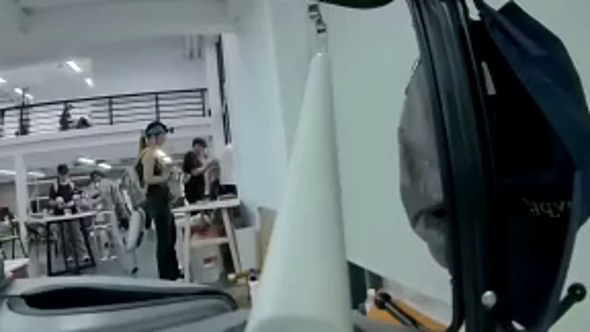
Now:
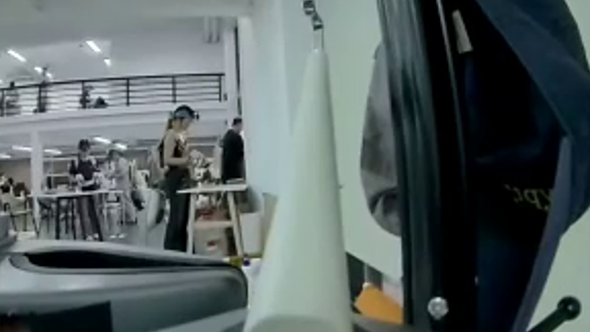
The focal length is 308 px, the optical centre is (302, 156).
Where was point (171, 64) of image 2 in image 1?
[152, 81]
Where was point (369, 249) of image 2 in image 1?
[370, 257]
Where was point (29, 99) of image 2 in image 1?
[11, 121]
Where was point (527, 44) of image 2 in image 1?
[548, 101]
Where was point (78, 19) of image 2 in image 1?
[63, 41]
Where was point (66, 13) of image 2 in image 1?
[50, 34]
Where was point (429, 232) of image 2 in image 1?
[480, 243]
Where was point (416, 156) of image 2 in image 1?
[465, 187]
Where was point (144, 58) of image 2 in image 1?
[125, 76]
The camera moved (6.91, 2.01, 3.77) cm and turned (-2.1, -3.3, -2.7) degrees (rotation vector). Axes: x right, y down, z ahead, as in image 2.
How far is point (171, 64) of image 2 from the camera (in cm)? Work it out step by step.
In image 1: (152, 81)
Lens distortion: too large to triangulate
Estimated depth ≈ 382.7 cm
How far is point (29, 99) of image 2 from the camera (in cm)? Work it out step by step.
In image 1: (11, 121)
Lens distortion: too large to triangulate
Estimated depth ≈ 371.8 cm
